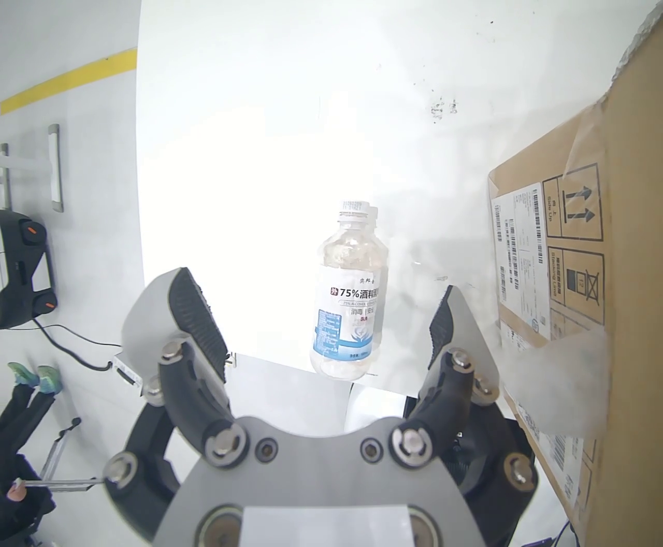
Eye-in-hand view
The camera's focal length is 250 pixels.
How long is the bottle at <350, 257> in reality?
17.6 cm.
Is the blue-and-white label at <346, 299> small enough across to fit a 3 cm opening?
No.
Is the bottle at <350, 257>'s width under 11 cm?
Yes.
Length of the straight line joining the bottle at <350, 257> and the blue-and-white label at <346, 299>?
3.9 cm.
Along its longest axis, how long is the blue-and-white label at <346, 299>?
8.8 cm.
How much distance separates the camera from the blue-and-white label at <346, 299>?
23.1 cm.
